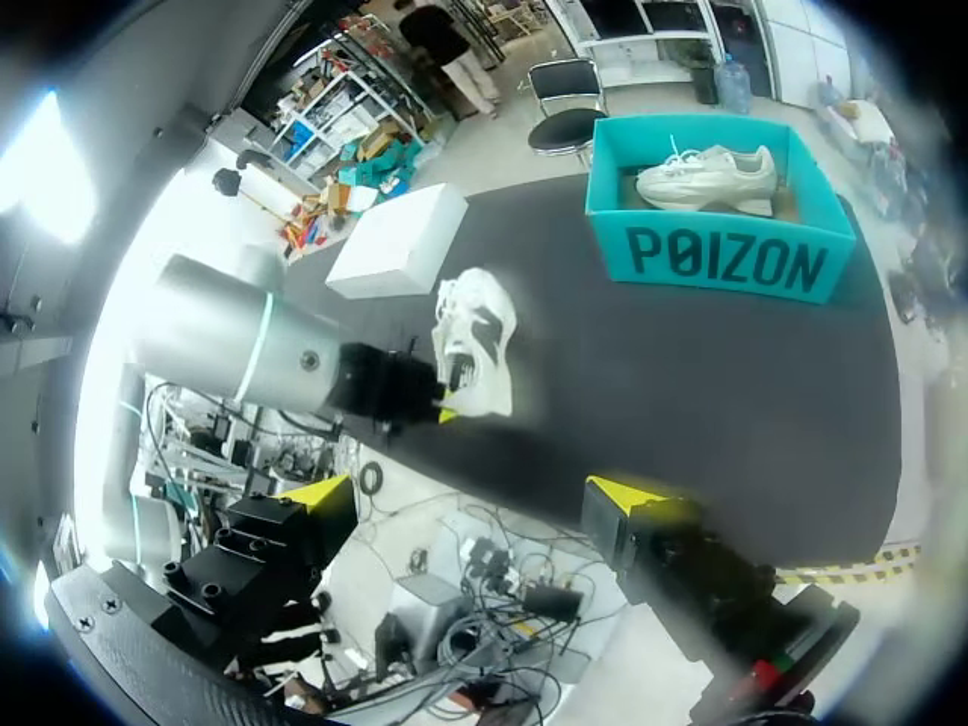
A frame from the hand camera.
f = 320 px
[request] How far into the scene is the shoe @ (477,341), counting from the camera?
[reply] 468 mm
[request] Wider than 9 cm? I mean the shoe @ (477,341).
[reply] yes
